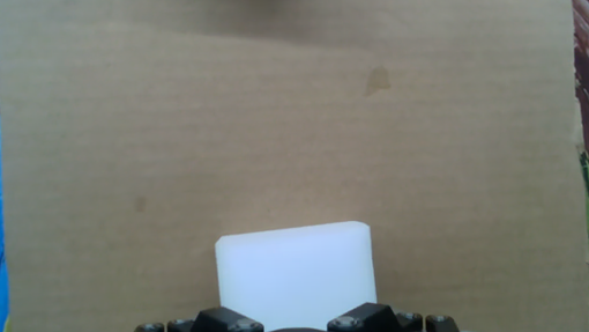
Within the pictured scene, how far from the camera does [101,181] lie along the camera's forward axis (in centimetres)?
25.6

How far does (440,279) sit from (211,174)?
128 millimetres

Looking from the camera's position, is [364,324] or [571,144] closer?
[364,324]

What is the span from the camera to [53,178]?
255 millimetres

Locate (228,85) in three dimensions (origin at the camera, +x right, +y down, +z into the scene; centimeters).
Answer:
(-3.3, -4.0, 26.0)

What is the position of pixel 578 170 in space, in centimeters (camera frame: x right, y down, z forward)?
(14.8, 0.2, 27.1)

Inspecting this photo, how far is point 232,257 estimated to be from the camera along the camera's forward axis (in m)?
0.22

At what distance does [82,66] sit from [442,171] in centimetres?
18.6

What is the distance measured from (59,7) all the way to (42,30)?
0.046ft

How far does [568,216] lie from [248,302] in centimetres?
17.3

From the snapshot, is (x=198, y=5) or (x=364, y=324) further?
(x=198, y=5)

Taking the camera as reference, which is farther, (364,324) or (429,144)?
(429,144)

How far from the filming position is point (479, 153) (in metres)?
0.27

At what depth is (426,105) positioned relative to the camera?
265 mm

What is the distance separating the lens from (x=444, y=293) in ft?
0.87

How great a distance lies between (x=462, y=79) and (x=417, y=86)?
24mm

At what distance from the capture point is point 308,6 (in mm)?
262

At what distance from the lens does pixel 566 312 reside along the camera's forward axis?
270 millimetres

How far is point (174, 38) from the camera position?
258 millimetres

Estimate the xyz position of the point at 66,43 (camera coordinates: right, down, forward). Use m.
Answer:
(-0.110, -0.059, 0.256)

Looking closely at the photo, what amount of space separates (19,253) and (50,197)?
30mm
